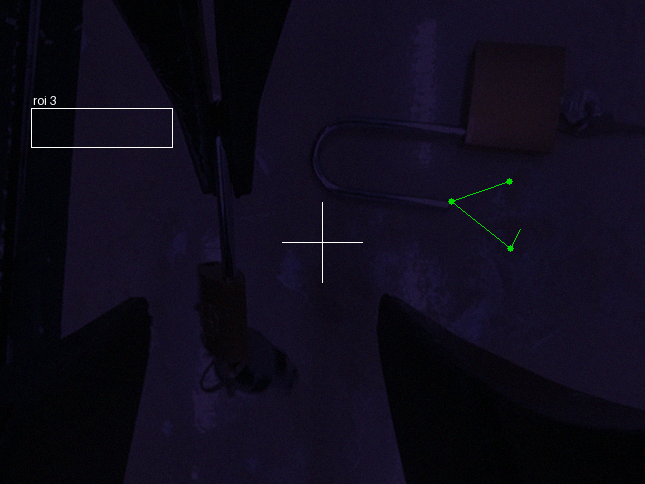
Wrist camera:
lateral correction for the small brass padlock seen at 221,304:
left
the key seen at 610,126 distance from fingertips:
23cm
